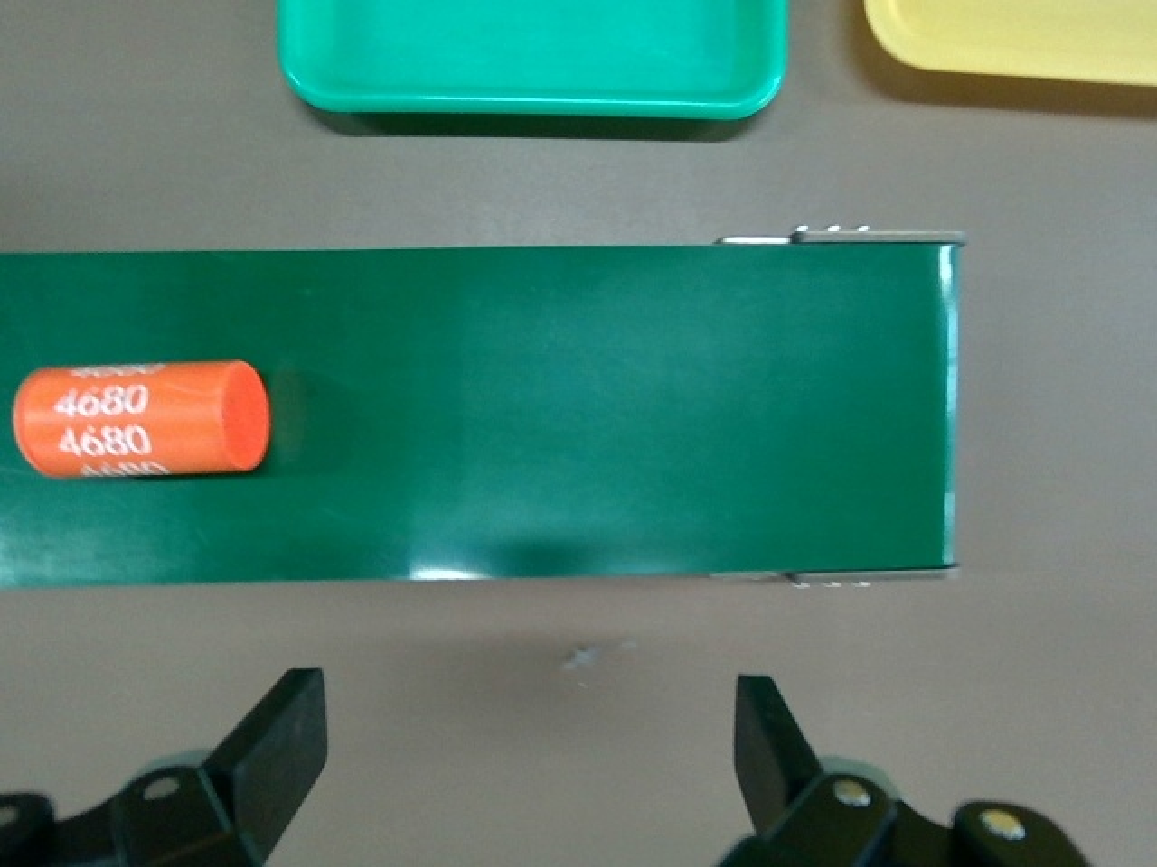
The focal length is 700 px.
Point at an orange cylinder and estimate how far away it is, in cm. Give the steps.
Location: (140, 416)
Edge pixels: (140, 367), (143, 475)
Size in the image = √((143 − 140)² + (475 − 367)²) = 108 px
True size ≈ 4.3 cm
Distance from the camera = focal length × true size ÷ size in the image = 700 × 4.3 ÷ 108 = 27.9 cm
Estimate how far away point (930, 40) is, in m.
0.350
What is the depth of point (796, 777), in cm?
11.4
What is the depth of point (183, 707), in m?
0.391
